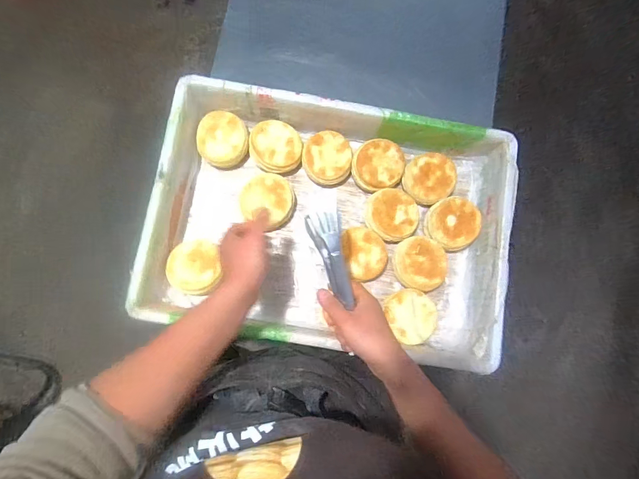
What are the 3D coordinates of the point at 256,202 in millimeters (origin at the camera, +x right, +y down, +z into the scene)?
(-114, -67, 663)

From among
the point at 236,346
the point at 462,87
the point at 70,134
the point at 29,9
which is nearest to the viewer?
the point at 236,346

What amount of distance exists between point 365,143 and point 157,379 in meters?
0.523

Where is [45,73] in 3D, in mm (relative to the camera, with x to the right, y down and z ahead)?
(-1211, -734, 1625)

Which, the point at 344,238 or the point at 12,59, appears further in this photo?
the point at 12,59

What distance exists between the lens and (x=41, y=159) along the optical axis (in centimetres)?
166.5

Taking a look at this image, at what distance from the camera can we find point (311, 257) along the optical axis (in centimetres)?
69.2

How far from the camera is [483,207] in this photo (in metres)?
0.684

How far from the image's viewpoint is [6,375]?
1.525m

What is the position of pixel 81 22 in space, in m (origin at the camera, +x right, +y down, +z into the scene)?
(-1.026, -0.937, 1.582)

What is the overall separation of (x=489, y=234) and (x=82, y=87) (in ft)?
6.097

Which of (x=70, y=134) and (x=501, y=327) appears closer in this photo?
(x=501, y=327)

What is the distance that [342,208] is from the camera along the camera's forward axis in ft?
2.322

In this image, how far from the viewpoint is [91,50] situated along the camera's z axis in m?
1.635

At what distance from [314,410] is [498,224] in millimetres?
435

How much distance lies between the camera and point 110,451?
323 millimetres

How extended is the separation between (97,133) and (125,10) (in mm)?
561

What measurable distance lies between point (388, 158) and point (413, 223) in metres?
0.132

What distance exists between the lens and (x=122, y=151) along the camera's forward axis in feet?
5.840

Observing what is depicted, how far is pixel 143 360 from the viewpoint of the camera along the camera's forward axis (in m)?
0.377

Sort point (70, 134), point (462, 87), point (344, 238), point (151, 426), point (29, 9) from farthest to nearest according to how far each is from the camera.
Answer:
point (70, 134) → point (29, 9) → point (462, 87) → point (344, 238) → point (151, 426)

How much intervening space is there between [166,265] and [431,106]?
655 millimetres

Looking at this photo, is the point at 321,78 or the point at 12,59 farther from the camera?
the point at 12,59
